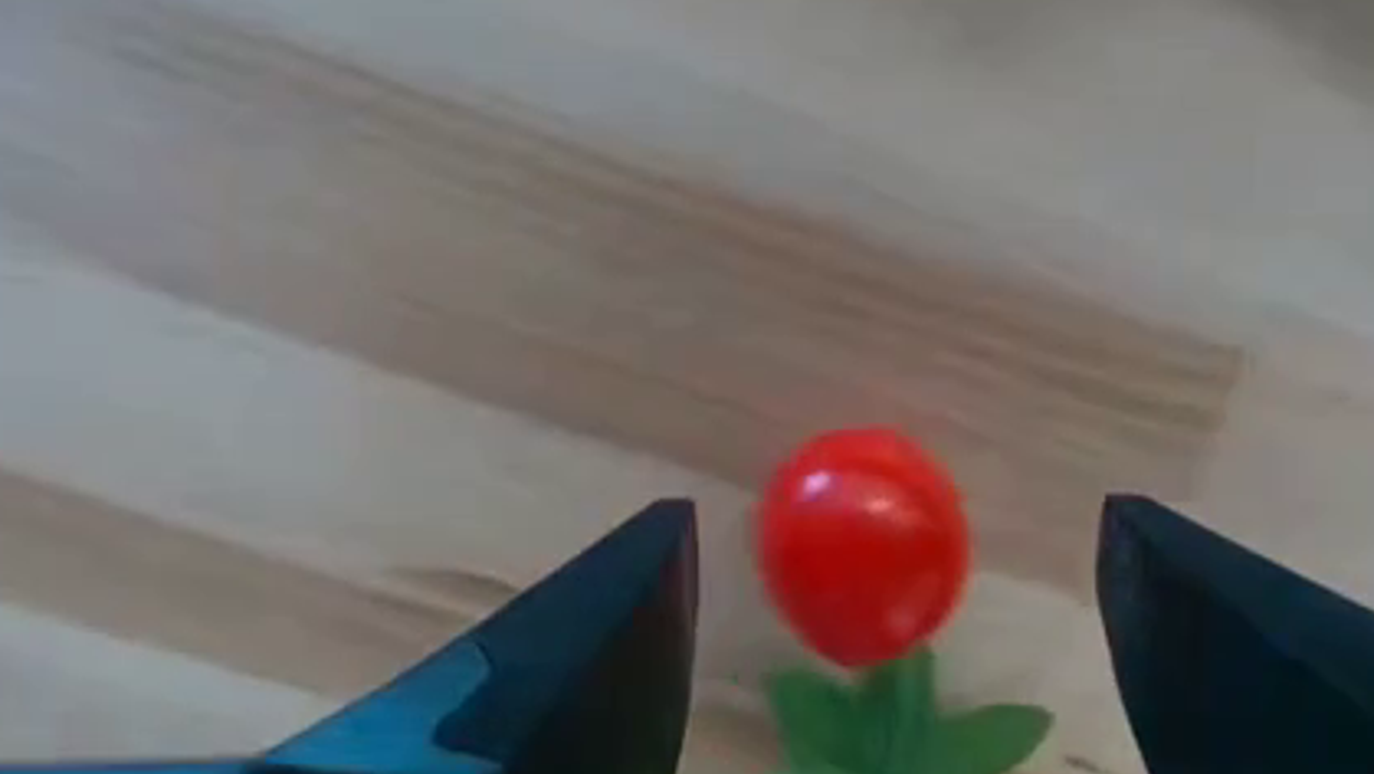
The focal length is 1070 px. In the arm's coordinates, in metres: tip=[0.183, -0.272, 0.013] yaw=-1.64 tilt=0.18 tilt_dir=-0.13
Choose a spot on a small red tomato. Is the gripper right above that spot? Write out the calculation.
Small red tomato: pixel (860, 500)
Spot straight below the gripper: (903, 510)
Gap right in the picture ≈ -0.005 m
Gap up in the picture ≈ 0.001 m
Picture right, in the arm's axes = (cos(yaw), sin(yaw)) = (cos(-1.64), sin(-1.64)) = (-0.069, -0.998)
Picture up, in the arm's axes = (-sin(yaw), cos(yaw)) = (0.998, -0.069)
Move = gap right × picture right + gap up × picture up = -0.005 × (-0.069, -0.998) + 0.001 × (0.998, -0.069) = (0.001, 0.005) m
Target = tip + move = (0.183, -0.272) + (0.001, 0.005) = (0.184, -0.267) m
Length of the move = √(0.001² + 0.005²) = 0.005 m
Lined up (within 0.02 m)? 0.005 < 0.02, so yes
